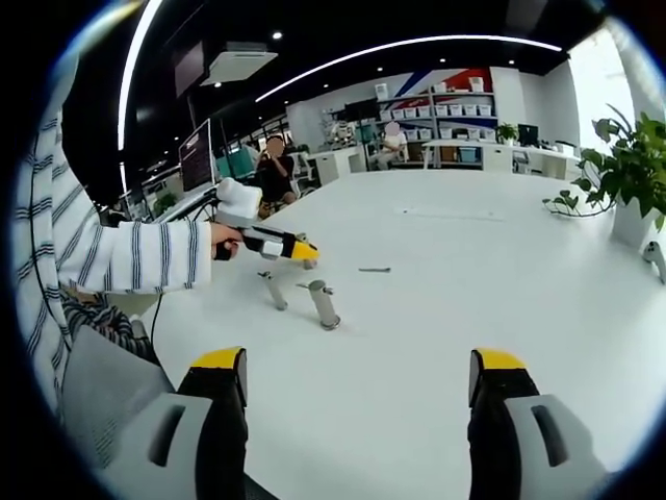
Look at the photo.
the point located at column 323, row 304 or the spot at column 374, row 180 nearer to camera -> The point located at column 323, row 304
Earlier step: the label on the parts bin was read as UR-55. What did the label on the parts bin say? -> UR-55
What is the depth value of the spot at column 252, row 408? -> 17.7 cm
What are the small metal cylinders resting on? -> The small metal cylinders are on the white table.
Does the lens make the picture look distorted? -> Yes, strong fisheye distortion with dark corners
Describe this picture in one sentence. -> In an office seen through a fisheye lens, a person in a striped top holds a yellow-tipped gripper device over a large white table with a few small metal objects on it, while two people sit in the background.
